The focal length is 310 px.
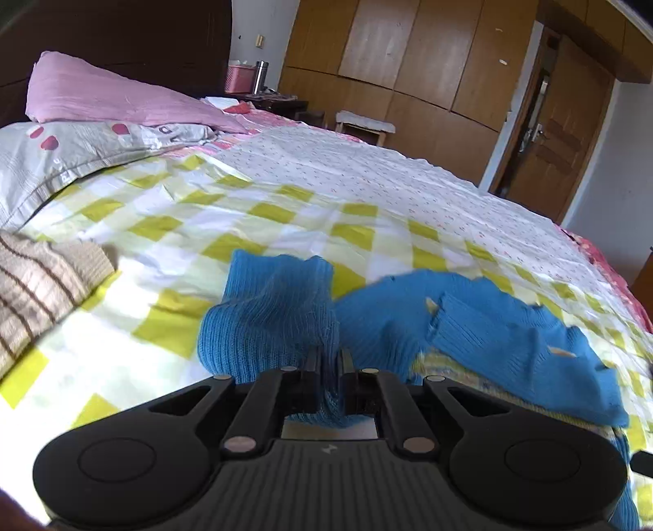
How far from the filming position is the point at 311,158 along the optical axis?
0.711 meters

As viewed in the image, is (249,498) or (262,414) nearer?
(249,498)

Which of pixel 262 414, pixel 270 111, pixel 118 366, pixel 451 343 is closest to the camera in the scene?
pixel 262 414

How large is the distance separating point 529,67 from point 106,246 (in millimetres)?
3078

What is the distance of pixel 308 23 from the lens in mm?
1599

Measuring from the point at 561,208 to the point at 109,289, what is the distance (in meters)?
3.351

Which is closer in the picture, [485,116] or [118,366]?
[118,366]

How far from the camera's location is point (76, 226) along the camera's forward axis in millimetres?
262

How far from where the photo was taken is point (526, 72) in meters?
1.738

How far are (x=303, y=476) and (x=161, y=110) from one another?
30.23 inches

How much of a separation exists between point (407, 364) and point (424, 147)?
6.962 feet

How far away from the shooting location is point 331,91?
1.874 m

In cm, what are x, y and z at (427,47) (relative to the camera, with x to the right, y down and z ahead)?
(67.5, -160.6, 152.9)

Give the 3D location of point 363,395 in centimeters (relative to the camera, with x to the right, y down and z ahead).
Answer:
(1.2, 3.9, 10.0)

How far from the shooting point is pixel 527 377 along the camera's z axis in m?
0.236

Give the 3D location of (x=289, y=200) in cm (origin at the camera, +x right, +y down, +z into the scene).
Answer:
(-6.0, -12.6, 45.0)

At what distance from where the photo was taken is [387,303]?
274mm

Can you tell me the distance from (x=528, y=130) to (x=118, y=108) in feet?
9.435

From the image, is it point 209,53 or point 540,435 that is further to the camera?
point 209,53

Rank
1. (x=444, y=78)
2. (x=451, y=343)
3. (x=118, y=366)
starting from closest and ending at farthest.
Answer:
(x=118, y=366) → (x=451, y=343) → (x=444, y=78)

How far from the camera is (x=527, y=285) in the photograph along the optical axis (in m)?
0.428

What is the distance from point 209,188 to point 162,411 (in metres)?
0.427

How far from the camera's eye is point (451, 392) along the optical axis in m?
0.085
